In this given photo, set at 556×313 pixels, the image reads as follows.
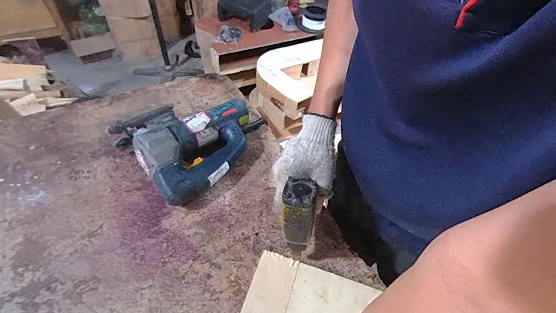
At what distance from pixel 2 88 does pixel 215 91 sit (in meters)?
1.40

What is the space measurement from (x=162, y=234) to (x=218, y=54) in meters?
1.29

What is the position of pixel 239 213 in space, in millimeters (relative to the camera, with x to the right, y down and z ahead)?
(-70, 102, 524)

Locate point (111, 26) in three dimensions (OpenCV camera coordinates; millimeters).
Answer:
(-1102, -859, 1919)

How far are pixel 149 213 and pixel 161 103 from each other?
30.5 centimetres

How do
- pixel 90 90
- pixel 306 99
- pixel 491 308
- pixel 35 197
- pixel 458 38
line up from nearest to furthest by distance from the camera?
1. pixel 491 308
2. pixel 458 38
3. pixel 35 197
4. pixel 306 99
5. pixel 90 90

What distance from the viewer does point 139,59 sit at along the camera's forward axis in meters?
2.04

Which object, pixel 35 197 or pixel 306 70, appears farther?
pixel 306 70

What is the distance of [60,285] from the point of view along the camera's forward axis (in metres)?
0.42

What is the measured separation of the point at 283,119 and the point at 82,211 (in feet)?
3.74

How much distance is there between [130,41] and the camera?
78.32 inches

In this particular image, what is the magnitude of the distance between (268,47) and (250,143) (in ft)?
3.79

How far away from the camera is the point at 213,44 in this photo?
1.57 metres

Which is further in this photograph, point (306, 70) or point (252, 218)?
point (306, 70)

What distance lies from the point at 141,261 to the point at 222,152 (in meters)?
0.23

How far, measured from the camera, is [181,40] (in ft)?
7.31

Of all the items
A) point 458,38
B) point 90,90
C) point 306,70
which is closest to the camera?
point 458,38

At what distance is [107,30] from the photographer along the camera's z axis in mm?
1922

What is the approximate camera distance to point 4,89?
1.44m

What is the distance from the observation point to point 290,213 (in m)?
0.37

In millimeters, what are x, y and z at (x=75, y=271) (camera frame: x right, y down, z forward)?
(-307, 175, 438)

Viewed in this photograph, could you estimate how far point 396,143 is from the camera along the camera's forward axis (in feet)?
1.09

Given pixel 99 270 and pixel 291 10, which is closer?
pixel 99 270
